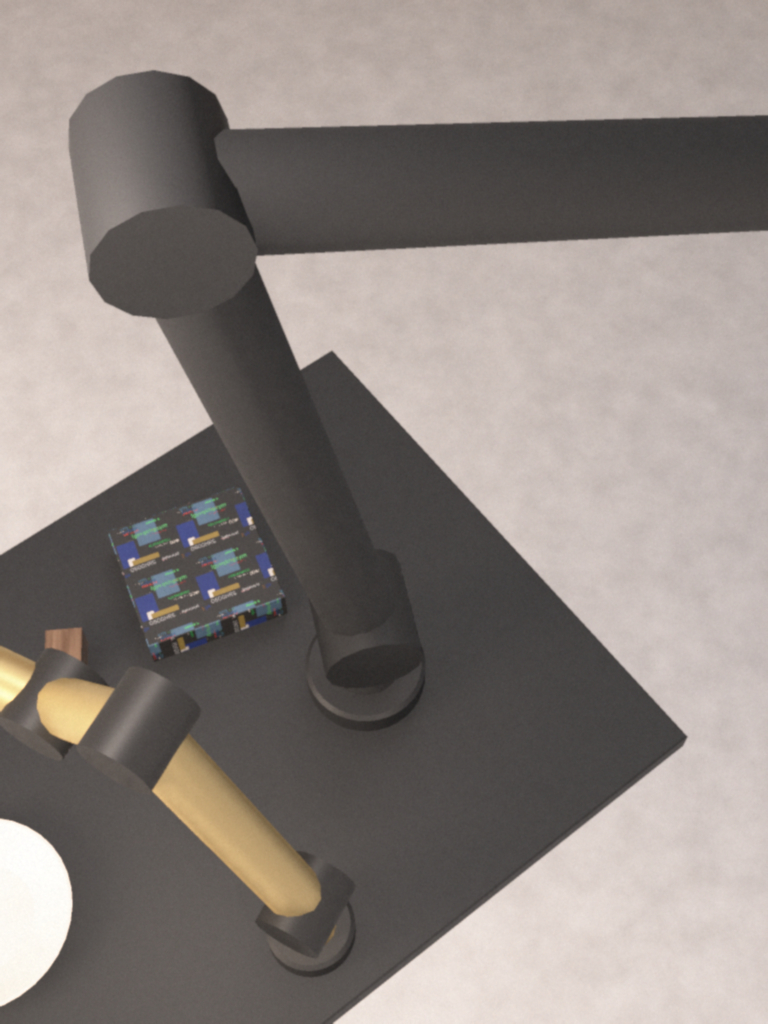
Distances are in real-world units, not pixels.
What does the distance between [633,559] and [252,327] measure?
5.388 ft

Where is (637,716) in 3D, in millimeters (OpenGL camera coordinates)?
(245, -198, -1362)

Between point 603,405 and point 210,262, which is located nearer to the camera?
point 210,262

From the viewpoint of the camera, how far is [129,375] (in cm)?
257.1

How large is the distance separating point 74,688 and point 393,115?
2.089 metres

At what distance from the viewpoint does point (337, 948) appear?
48.07 inches

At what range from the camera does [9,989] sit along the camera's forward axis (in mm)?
1221

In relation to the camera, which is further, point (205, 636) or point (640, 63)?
point (640, 63)

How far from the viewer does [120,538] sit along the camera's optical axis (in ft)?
4.649

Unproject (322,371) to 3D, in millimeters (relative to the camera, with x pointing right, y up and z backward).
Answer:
(-68, 156, -1564)

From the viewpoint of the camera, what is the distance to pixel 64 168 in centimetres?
282.0

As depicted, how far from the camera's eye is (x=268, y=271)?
2688 millimetres

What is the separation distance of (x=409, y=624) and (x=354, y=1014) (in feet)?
3.283

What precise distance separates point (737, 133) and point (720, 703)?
1.570m

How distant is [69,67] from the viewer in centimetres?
296.0

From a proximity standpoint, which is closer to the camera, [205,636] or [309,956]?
[309,956]

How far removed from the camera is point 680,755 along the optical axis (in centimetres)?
220.8
